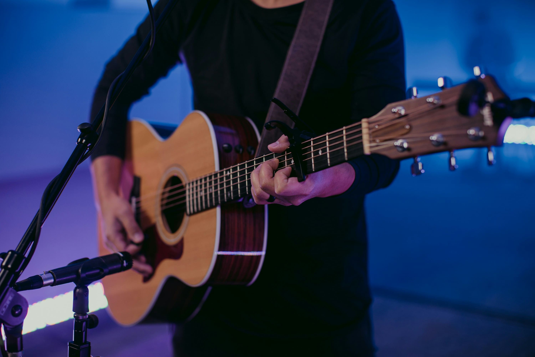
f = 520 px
What is the depth value of the guitar neck at (242, 173)?
Answer: 0.811 meters
Is the microphone at (78, 272) nearer to the camera than the acoustic guitar at (220, 197), or the other way round?
Answer: the microphone
closest to cam between point (144, 81) and the guitar headstock at (438, 122)?
Answer: the guitar headstock at (438, 122)
Now find how far the microphone at (78, 272) is from the acoustic guitar at (220, 197).
Answer: 0.249 meters
Depth comparison between point (291, 288) and point (203, 82): which is farther?
Answer: point (203, 82)
How far is the guitar headstock at (438, 122) to the guitar neck at (242, 173)?
Answer: 0.320 meters
